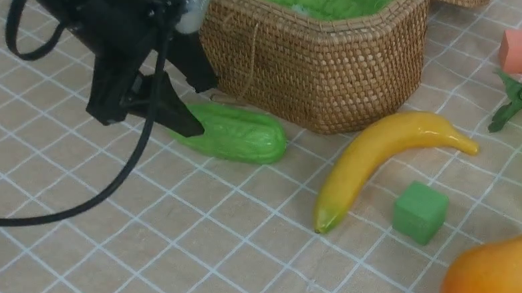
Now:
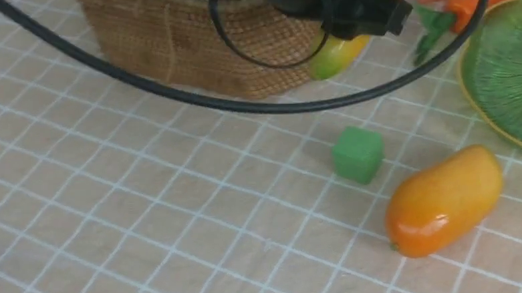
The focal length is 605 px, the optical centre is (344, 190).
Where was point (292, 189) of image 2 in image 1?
[345, 234]
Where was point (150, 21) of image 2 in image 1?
[239, 37]
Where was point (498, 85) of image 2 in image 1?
out of view
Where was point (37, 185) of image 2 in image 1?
[91, 175]
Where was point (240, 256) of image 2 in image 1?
[281, 292]
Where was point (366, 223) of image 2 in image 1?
[417, 287]
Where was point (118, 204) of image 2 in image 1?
[167, 211]
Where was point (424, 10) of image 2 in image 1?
[509, 79]
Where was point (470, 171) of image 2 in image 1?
out of view
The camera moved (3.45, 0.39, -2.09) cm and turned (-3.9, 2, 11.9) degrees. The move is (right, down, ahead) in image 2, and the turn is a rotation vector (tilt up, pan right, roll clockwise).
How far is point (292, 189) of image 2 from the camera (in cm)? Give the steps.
Match in image 1: (345, 234)
Lens distortion: small
Without the rotation = (345, 234) rotated by (3.9, -2, -11.9) degrees = (329, 194)
Shift in x = 329 - 292 = 37 px
Pixels from centre = 329 - 344 = -15 px
Depth = (focal length * move right - pixels from centre * move ahead) / shift = (605 * 3.45 - (-15) * (-2.09)) / 37 = (2087.25 - 31.35) / 37 = 2055.9 / 37 = 55.6 cm
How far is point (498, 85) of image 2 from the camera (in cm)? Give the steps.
Match in image 1: out of view, so can't triangulate
Estimated depth: about 59.7 cm
